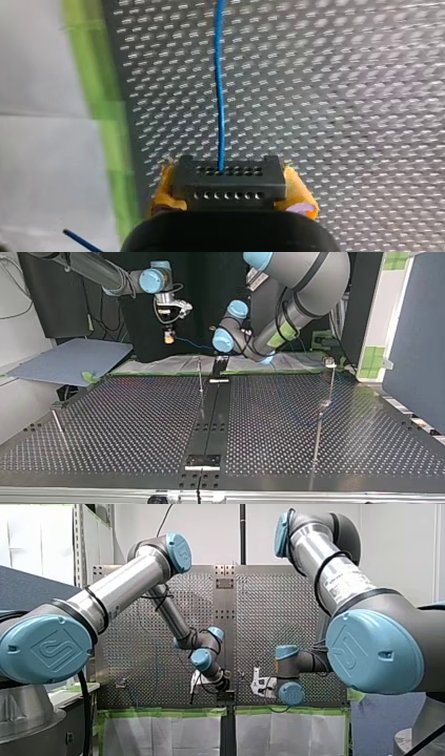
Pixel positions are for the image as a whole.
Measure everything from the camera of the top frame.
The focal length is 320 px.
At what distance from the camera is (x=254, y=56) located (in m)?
0.37

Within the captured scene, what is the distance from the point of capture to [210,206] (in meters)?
0.12

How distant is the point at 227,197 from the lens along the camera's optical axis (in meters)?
0.12

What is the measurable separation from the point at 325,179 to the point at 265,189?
0.34 metres

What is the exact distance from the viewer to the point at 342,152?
1.335ft

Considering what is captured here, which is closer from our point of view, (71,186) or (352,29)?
(352,29)

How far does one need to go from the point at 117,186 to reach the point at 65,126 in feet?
0.38

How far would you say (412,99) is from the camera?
0.36 meters

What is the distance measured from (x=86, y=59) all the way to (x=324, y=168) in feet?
1.11

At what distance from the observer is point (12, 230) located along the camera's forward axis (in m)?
0.60

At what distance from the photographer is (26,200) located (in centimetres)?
55.3

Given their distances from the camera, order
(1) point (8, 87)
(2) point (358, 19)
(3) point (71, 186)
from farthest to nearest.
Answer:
(3) point (71, 186), (1) point (8, 87), (2) point (358, 19)

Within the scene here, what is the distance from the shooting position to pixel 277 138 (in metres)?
0.41

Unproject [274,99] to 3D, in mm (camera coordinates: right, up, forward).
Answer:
(62, 43, 390)

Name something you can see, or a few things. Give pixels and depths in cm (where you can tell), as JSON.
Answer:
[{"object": "blue cable", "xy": [220, 89]}, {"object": "connector", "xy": [229, 182], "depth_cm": 11.6}]

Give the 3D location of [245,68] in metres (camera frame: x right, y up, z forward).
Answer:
(0.025, 0.079, 0.378)

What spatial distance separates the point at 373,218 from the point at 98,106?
16.14 inches

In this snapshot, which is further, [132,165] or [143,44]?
[132,165]
